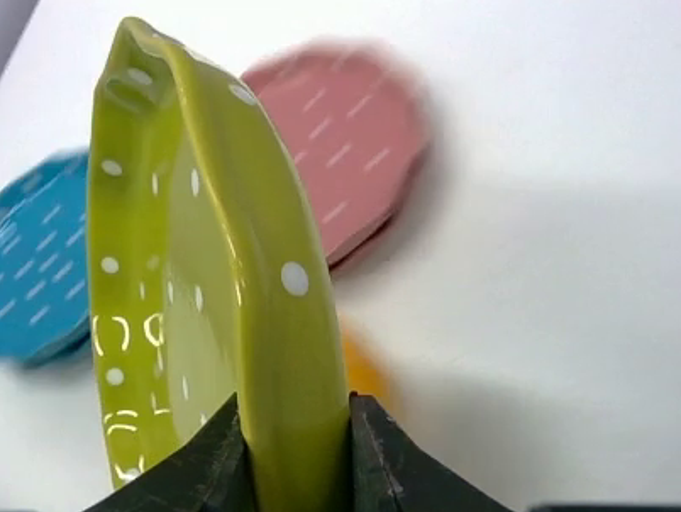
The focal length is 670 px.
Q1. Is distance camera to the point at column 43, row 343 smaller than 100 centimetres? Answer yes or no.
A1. yes

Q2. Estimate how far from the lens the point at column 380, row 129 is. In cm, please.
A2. Somewhere near 45 centimetres.

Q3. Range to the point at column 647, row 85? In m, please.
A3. 0.42 metres.

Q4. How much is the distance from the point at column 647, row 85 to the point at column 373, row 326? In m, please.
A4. Around 0.22 metres.

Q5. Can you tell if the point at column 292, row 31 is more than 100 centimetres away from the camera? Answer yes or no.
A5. no

